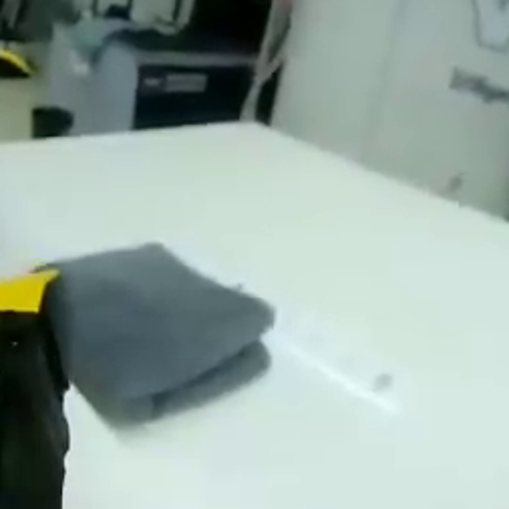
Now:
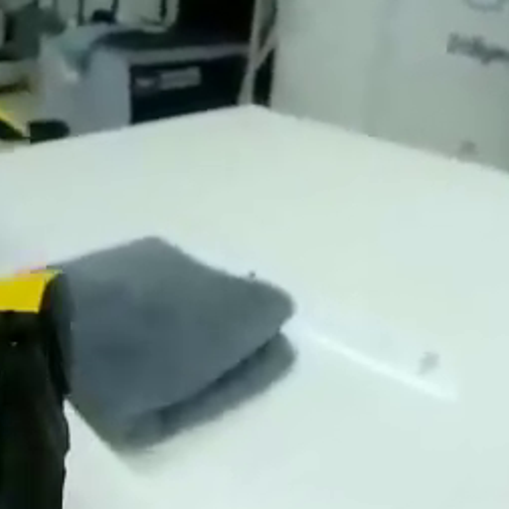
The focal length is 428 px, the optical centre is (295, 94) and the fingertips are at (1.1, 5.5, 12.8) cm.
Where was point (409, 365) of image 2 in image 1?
[366, 381]
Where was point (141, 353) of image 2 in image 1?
[139, 344]
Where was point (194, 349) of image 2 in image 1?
[185, 345]
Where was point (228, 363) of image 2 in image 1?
[213, 361]
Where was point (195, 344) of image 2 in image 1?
[186, 341]
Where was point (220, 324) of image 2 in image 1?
[208, 326]
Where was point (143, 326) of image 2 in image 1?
[142, 322]
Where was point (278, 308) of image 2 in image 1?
[259, 318]
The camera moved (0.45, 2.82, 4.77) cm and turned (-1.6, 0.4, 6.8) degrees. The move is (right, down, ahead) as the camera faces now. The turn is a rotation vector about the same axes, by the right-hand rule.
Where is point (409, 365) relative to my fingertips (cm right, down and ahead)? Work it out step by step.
In image 1: (366, 381)
Lens distortion: too large to triangulate
Depth by eye ~ 30.3 cm
Right of the camera ~ 9.7 cm
Down from the camera ~ 23.2 cm
Offset = (right, down, depth) - fingertips = (9.7, 23.2, 30.3) - (1.1, 5.5, 12.8) = (8.6, 17.7, 17.5) cm
Between the fingers? no
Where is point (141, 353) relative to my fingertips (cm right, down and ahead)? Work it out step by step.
In image 1: (139, 344)
Lens distortion: too large to triangulate
Depth by eye ~ 26.3 cm
Right of the camera ~ -11.6 cm
Down from the camera ~ 19.5 cm
Offset = (right, down, depth) - fingertips = (-11.6, 19.5, 26.3) - (1.1, 5.5, 12.8) = (-12.7, 14.0, 13.5) cm
Between the fingers? no
